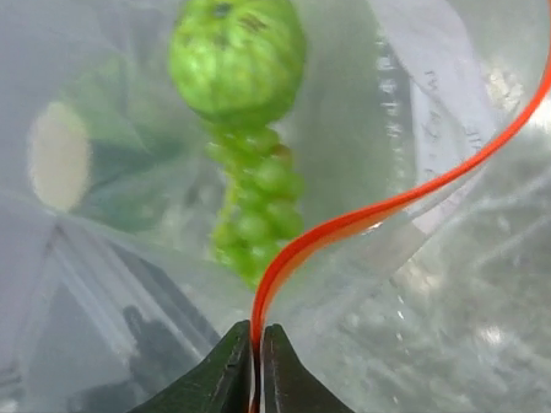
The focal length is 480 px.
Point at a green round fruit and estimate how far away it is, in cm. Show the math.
Location: (238, 39)
Edges: (169, 54), (304, 54)
Span in pixels = 304 − 169 = 135 px
Actual span ≈ 6.5 cm
Distance = focal length × actual span ÷ span in pixels = 480 × 6.5 ÷ 135 = 23.1 cm
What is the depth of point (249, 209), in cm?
27.0
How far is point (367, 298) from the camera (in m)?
0.341
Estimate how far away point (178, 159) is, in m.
0.434
